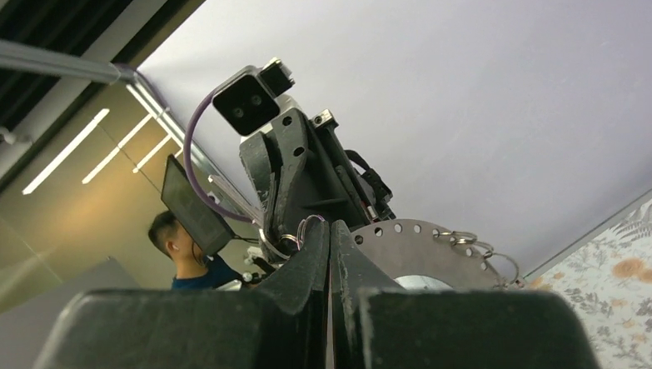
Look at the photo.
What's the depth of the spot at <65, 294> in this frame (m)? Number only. 2.140
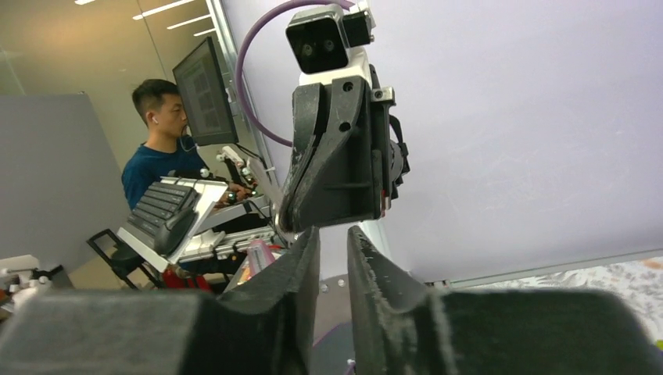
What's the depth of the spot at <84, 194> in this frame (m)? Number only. 2.150
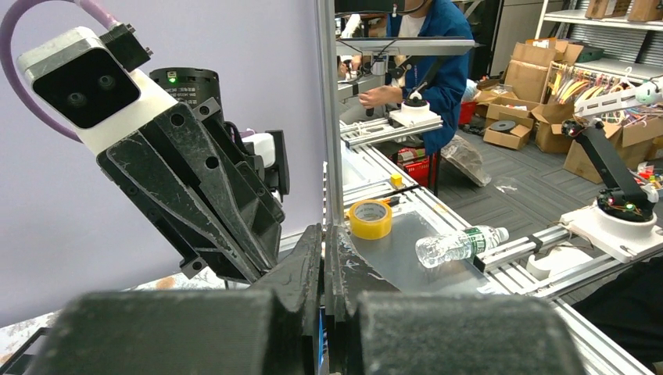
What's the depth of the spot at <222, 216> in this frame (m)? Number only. 0.176
